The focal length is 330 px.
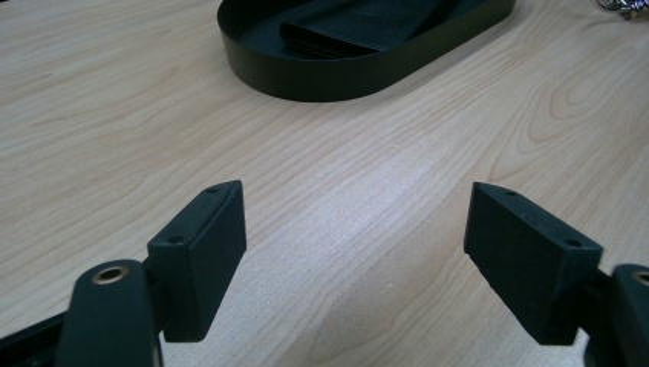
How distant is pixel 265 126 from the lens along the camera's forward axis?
0.687 feet

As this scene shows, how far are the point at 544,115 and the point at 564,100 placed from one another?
0.03 m

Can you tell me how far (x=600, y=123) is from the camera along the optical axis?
20.6 cm

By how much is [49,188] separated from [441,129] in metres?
0.23

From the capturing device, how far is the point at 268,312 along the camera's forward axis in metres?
0.14

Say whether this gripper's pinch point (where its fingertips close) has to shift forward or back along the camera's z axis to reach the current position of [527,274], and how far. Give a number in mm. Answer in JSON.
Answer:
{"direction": "back", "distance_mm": 39}

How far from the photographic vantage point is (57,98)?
0.23 metres

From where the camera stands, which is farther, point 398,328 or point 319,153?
point 319,153

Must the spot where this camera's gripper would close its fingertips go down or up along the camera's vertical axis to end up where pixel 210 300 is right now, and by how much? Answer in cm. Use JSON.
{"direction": "down", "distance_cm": 1.9}

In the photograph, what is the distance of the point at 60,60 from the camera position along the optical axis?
264mm

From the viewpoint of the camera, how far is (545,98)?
0.22 meters

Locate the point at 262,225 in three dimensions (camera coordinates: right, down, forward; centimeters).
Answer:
(-3.1, 2.0, 16.3)

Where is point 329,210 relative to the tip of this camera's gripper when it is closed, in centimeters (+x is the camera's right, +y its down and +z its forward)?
(-0.7, 0.6, 5.5)

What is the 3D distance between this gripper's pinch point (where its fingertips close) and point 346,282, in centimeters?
4.7

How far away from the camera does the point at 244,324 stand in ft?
0.44

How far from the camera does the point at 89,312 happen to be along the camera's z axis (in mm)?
54

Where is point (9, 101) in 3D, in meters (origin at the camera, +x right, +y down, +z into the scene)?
(-0.220, -0.058, 0.231)

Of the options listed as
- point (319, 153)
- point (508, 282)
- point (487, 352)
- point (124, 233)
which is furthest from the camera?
point (319, 153)

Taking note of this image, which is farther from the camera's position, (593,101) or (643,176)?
(593,101)

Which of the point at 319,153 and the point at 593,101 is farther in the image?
the point at 593,101

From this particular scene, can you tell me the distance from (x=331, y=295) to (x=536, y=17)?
0.31 m

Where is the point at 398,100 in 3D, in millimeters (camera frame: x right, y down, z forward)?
(50, -57, 224)

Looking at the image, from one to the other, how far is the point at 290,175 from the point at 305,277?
0.06 meters

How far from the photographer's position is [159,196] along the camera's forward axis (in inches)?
6.92

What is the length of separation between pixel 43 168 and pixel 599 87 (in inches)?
14.14

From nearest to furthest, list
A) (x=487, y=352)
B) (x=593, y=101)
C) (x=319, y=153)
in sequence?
1. (x=487, y=352)
2. (x=319, y=153)
3. (x=593, y=101)

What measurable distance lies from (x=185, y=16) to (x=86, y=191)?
0.688ft
